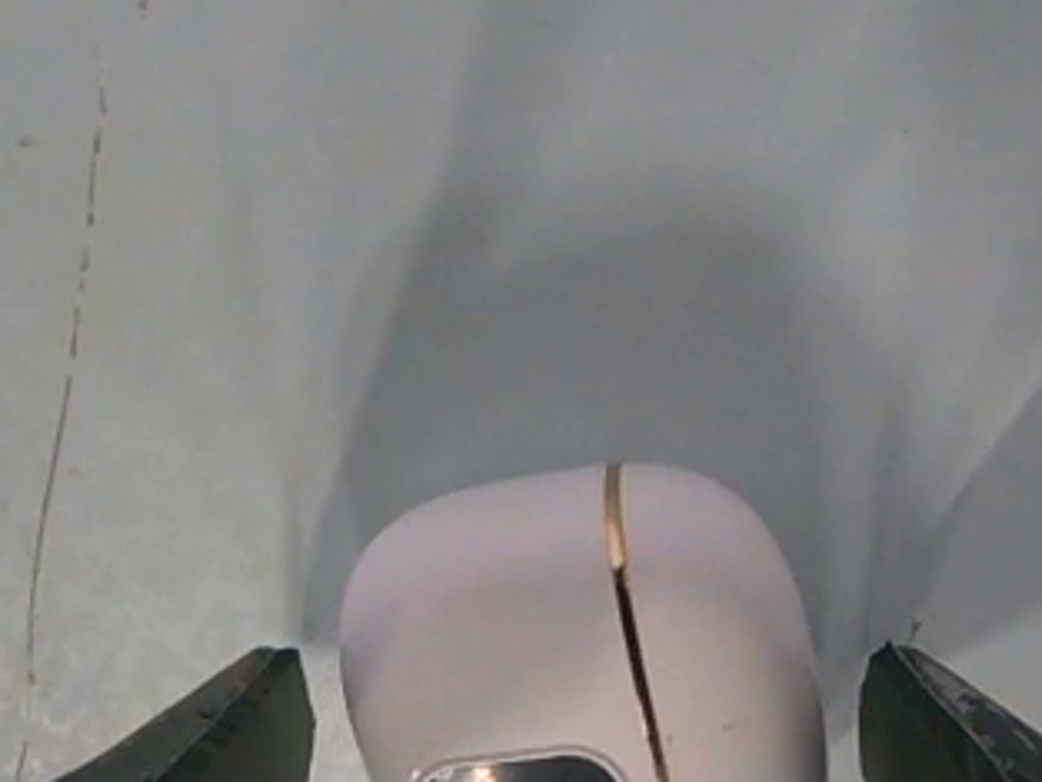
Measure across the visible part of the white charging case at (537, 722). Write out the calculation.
True size ≈ 4.3 cm
Edge pixels: (360, 750), (818, 680)
Size in the image = √((818 - 360)² + (750 - 680)²) = 463 px
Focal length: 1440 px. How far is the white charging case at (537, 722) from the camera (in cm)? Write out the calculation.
Distance = focal length · true size / size in the image = 1440 · 4.3 / 463 = 13.4 cm
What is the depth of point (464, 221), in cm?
13.2
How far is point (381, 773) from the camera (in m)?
0.14
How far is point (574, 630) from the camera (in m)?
0.13
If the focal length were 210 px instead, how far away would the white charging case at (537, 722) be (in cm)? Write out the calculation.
Distance = focal length · true size / size in the image = 210 · 4.3 / 463 = 2.0 cm
